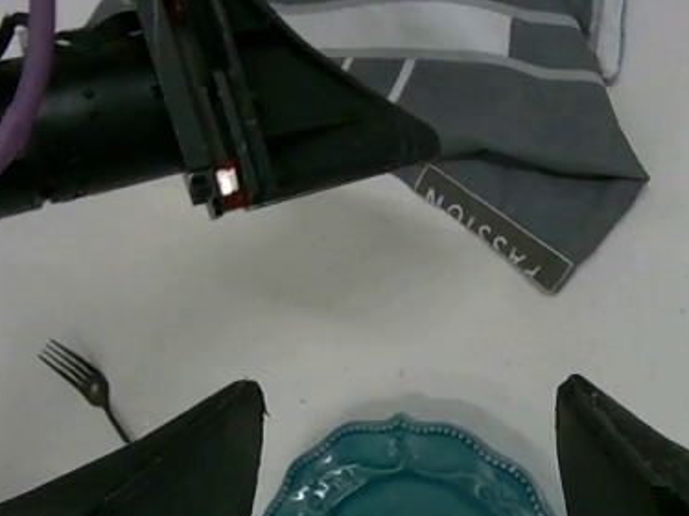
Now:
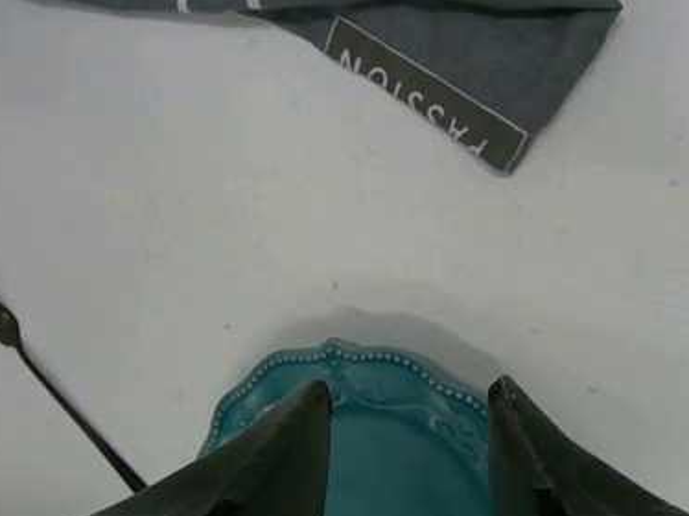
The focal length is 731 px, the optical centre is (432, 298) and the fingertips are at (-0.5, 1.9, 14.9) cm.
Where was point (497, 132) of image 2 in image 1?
[548, 261]
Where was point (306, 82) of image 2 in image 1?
[396, 211]
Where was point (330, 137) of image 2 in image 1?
[411, 254]
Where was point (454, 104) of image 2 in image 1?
[515, 236]
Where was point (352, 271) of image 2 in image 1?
[418, 363]
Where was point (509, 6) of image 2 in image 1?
[564, 170]
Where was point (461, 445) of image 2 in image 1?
[500, 510]
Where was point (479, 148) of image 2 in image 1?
[534, 272]
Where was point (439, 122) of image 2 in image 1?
[502, 250]
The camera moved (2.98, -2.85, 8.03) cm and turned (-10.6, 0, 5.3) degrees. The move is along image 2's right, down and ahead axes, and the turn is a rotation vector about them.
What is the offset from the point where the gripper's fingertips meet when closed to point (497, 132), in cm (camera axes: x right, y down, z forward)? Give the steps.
Match in image 1: (548, 261)
Lens distortion: small
Without the rotation = (548, 261) rotated by (10.6, 0, -5.3) degrees = (541, 112)
Disparity in x = 541 - 497 = 44 px
Pixels from centre = 541 - 432 = 109 px
Depth = (focal length * move right - pixels from centre * move ahead) / disparity = (731 * 2.98 - 109 * 8.03) / 44 = (2178.38 - 875.27) / 44 = 1303.11 / 44 = 29.6 cm
Right of the camera = (x - centre x) * depth / focal length = (497 - 432) * 29.6 / 731 = 2.6 cm
Down from the camera = (y - centre y) * depth / focal length = (132 - 298) * 29.6 / 731 = -6.7 cm
From the fingertips = (right, down, depth) - fingertips = (2.6, -6.7, 29.6) - (-0.5, 1.9, 14.9) = (3.1, -8.6, 14.7) cm
Is that point where the fingertips would close? no
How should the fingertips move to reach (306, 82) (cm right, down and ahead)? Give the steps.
Match in image 1: (396, 211)
Lens distortion: small
Without the rotation = (396, 211) rotated by (10.6, 0, -5.3) degrees = (380, 73)
Disparity in x = 380 - 306 = 74 px
Pixels from centre = 380 - 432 = -52 px
Depth = (focal length * move right - pixels from centre * move ahead) / disparity = (731 * 2.98 - (-52) * 8.03) / 74 = (2178.38 - (-417.56)) / 74 = 2595.94 / 74 = 35.1 cm
Right of the camera = (x - centre x) * depth / focal length = (306 - 432) * 35.1 / 731 = -6.1 cm
Down from the camera = (y - centre y) * depth / focal length = (82 - 298) * 35.1 / 731 = -10.4 cm
From the fingertips = (right, down, depth) - fingertips = (-6.1, -10.4, 35.1) - (-0.5, 1.9, 14.9) = (-5.6, -12.3, 20.2) cm
Is that point where the fingertips would close? no
